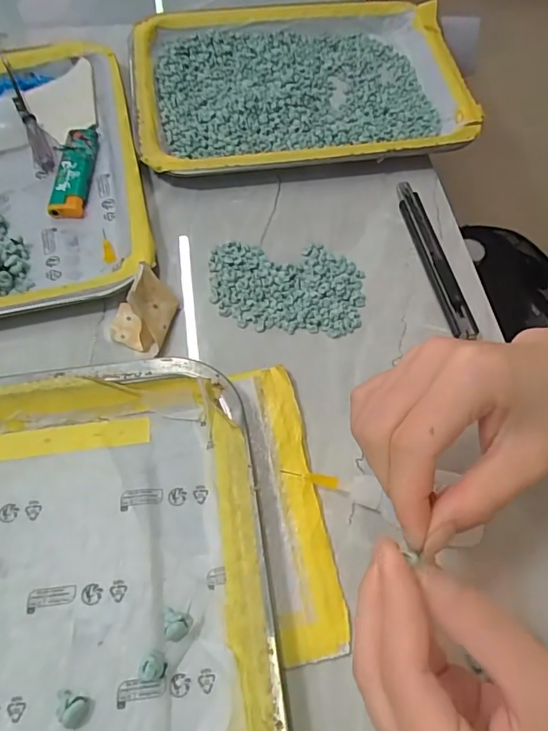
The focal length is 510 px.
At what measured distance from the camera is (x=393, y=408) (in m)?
0.202

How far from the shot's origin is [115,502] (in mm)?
270

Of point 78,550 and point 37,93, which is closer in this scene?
point 78,550

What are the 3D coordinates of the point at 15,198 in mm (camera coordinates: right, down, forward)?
(-193, -125, 382)

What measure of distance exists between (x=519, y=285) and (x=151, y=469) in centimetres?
72.9

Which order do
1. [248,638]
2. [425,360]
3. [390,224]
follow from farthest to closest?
1. [390,224]
2. [248,638]
3. [425,360]

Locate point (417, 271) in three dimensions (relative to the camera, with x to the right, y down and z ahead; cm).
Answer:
(9.9, -6.4, 35.2)

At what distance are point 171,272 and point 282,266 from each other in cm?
7.5

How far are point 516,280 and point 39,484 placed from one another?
76.7 centimetres

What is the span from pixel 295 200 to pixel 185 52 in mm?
193

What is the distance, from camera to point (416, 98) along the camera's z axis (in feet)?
1.443

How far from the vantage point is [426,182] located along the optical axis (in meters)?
0.397

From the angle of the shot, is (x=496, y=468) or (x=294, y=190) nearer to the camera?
(x=496, y=468)

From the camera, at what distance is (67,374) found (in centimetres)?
28.7

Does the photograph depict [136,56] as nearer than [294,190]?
No

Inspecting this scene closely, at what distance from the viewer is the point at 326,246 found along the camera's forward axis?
1.188 ft

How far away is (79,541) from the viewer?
0.261m

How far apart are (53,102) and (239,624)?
418mm

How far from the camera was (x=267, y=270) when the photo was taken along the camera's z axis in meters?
0.344

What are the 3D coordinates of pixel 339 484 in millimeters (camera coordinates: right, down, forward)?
(35, 63, 272)

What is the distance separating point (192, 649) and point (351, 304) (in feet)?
0.715

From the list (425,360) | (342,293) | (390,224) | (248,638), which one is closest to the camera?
(425,360)

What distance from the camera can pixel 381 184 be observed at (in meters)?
0.399
